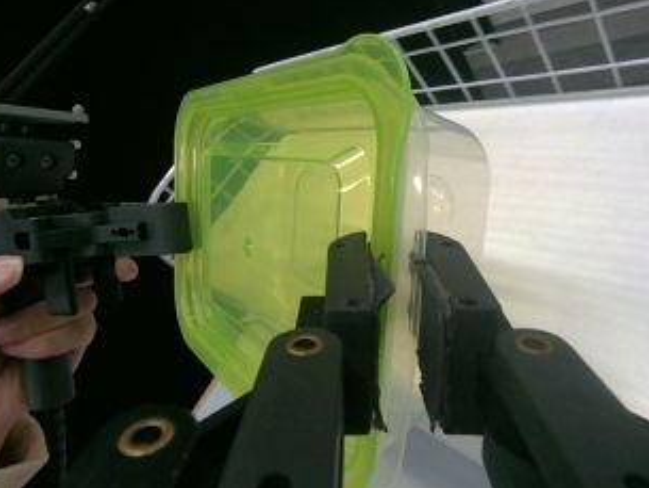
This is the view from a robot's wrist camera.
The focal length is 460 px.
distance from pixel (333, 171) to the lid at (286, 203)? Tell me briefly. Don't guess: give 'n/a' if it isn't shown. About 0.028 meters.
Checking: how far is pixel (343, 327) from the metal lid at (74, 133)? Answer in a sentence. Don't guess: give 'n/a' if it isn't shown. n/a
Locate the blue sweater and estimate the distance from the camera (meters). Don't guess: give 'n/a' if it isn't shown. n/a
